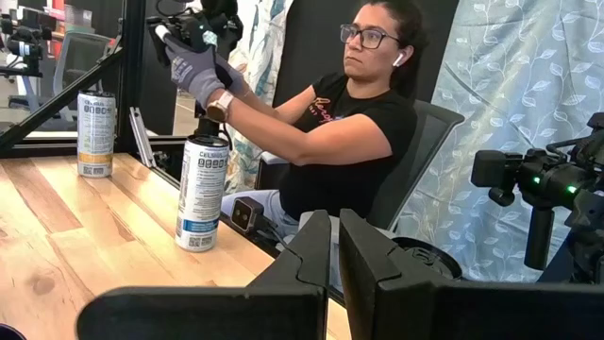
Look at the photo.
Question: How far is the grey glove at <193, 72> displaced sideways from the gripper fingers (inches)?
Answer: Left 6.9 inches.

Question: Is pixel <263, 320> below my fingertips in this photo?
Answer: Yes.

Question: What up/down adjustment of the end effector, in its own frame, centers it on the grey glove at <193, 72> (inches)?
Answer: Up 1.6 inches.

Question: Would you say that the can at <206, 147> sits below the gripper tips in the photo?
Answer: No.

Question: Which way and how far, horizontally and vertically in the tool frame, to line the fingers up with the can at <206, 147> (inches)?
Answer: Left 5.4 inches; down 1.9 inches.

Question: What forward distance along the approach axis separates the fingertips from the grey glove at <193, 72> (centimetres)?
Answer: About 37.7 centimetres.

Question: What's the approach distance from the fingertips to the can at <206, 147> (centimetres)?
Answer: About 28.4 centimetres.

